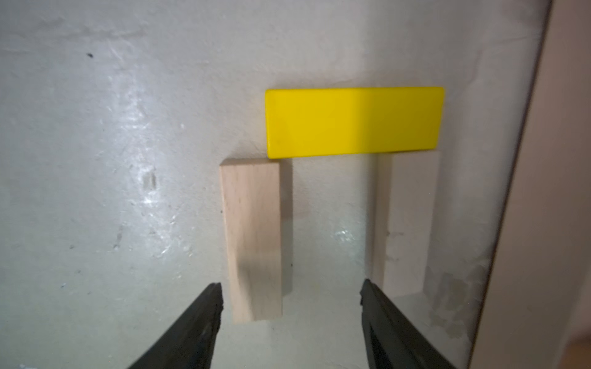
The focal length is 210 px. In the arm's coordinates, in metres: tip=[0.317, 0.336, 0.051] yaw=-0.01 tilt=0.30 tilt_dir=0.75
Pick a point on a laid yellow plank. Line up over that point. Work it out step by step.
Laid yellow plank: pixel (321, 121)
Spot straight below the gripper: (284, 266)
Gap right in the image ≈ 0.018 m
Gap up in the image ≈ 0.075 m
Image right, in the arm's axes = (cos(yaw), sin(yaw)) = (cos(-0.01), sin(-0.01)) = (1.000, -0.010)
Image up, in the arm's axes = (-sin(yaw), cos(yaw)) = (0.010, 1.000)
Move = gap right · image right + gap up · image up = 0.018 · (1.000, -0.010) + 0.075 · (0.010, 1.000) = (0.019, 0.075) m
New position = tip + move = (0.317, 0.336) + (0.019, 0.075) = (0.336, 0.411) m
Length of the move = √(0.019² + 0.075²) = 0.077 m
Already lined up (within 0.02 m)? 0.077 ≥ 0.02, so no
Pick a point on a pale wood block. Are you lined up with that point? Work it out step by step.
Pale wood block: pixel (407, 171)
Spot straight below the gripper: (284, 266)
Gap right in the image ≈ 0.068 m
Gap up in the image ≈ 0.051 m
Image right, in the arm's axes = (cos(yaw), sin(yaw)) = (cos(-0.01), sin(-0.01)) = (1.000, -0.010)
Image up, in the arm's axes = (-sin(yaw), cos(yaw)) = (0.010, 1.000)
Move = gap right · image right + gap up · image up = 0.068 · (1.000, -0.010) + 0.051 · (0.010, 1.000) = (0.069, 0.050) m
New position = tip + move = (0.317, 0.336) + (0.069, 0.050) = (0.386, 0.386) m
Length of the move = √(0.069² + 0.050²) = 0.085 m
Lined up (within 0.02 m)? 0.085 ≥ 0.02, so no
